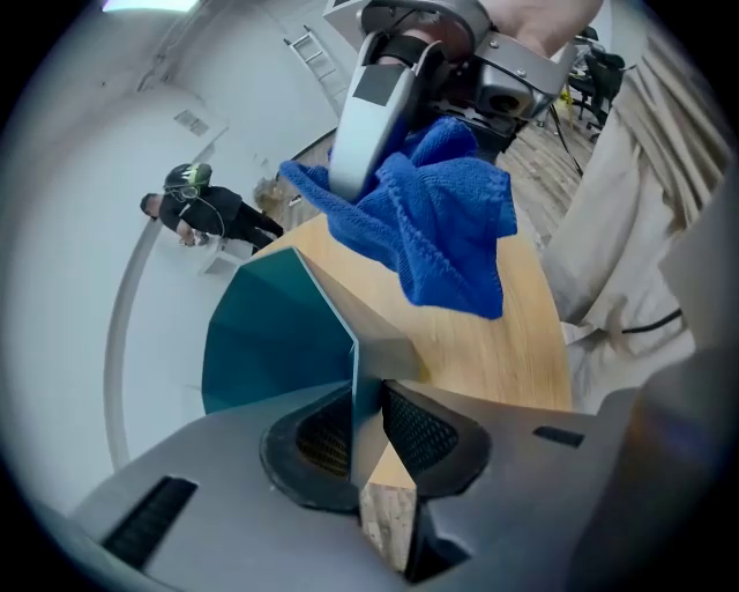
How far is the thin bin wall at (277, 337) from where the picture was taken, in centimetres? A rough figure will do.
about 19 centimetres
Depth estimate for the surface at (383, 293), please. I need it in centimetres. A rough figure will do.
about 42 centimetres
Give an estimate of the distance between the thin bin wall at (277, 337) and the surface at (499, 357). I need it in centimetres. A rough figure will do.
about 38 centimetres
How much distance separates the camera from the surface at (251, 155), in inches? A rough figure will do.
about 95 inches
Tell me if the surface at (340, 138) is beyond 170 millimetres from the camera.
no
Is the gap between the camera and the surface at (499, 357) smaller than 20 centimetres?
no
